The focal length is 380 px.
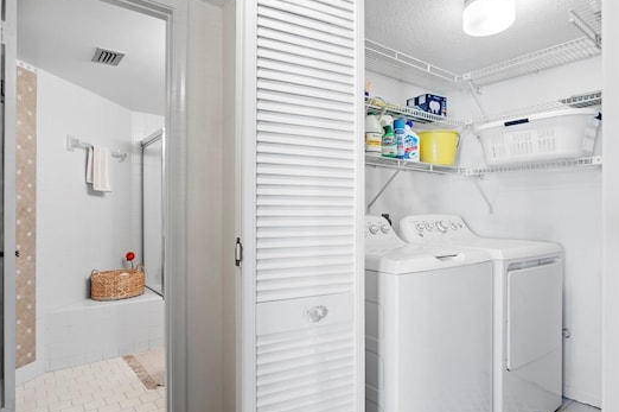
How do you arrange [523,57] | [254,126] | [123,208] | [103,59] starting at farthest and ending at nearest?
[123,208] > [103,59] > [523,57] > [254,126]

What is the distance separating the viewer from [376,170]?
8.62 ft

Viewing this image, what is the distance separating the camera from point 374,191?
8.58ft

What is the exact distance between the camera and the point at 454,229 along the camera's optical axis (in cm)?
273

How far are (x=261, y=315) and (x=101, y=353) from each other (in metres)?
2.78

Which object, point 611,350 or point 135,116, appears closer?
point 611,350

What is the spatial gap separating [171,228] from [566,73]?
268 cm

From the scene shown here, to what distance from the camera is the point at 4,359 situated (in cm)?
155

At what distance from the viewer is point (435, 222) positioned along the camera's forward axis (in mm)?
2635

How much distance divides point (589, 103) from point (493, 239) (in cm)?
102

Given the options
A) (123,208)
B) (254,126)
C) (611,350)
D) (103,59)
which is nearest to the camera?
(611,350)

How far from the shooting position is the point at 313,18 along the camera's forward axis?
138 centimetres

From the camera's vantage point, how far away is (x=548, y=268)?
2243mm

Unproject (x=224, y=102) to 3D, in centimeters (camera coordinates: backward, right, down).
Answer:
(-207, -46, -56)

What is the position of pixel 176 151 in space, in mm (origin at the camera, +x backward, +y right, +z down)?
(-1925, -681, -276)

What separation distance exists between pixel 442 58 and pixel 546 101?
0.78 m

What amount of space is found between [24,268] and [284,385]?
8.78 feet

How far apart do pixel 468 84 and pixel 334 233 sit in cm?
199

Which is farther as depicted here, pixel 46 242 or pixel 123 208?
pixel 123 208

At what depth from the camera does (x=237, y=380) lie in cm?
125

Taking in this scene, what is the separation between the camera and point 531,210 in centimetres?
264

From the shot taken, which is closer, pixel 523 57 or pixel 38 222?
pixel 523 57

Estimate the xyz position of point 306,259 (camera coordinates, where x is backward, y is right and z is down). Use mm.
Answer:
(-1349, -11, 193)
